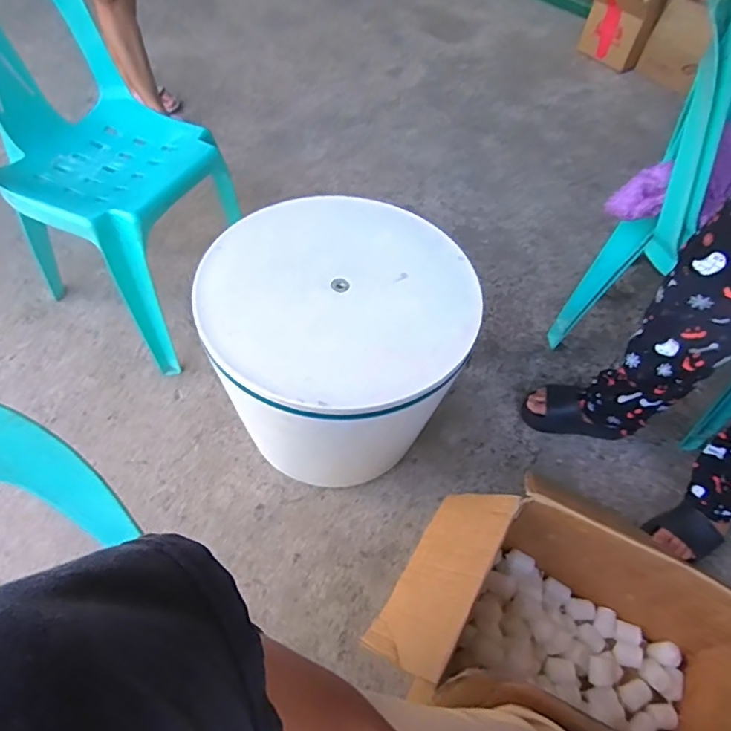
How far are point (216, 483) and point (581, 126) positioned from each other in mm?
2020

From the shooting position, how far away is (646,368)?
1031 mm

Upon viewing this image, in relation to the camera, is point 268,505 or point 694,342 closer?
point 694,342

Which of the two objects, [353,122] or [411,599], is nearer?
[411,599]

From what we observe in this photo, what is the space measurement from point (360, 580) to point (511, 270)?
3.371 feet

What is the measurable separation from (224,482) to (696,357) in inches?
37.25

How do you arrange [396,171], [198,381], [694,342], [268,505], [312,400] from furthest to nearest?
1. [396,171]
2. [198,381]
3. [268,505]
4. [694,342]
5. [312,400]

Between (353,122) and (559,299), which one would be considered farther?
(353,122)

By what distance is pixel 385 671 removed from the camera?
0.929 metres

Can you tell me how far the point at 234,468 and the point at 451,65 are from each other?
2.195 metres

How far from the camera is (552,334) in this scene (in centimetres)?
140.8

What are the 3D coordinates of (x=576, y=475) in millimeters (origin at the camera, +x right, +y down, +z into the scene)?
(479, 251, 1194)

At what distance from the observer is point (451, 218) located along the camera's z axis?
1718mm

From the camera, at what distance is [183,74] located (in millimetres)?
2094

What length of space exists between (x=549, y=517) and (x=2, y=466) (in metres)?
0.768

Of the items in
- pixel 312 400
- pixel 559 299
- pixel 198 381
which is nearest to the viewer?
pixel 312 400

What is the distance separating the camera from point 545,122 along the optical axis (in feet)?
7.104

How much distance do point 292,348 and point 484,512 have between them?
16.02 inches

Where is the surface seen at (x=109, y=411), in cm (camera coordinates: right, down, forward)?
(-58.4, 10.4, 119.7)

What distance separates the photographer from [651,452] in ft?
4.085

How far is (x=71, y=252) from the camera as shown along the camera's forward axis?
56.70 inches

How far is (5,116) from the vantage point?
1.040 meters

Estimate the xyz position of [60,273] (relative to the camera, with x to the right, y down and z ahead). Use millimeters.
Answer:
(-811, -244, 1396)
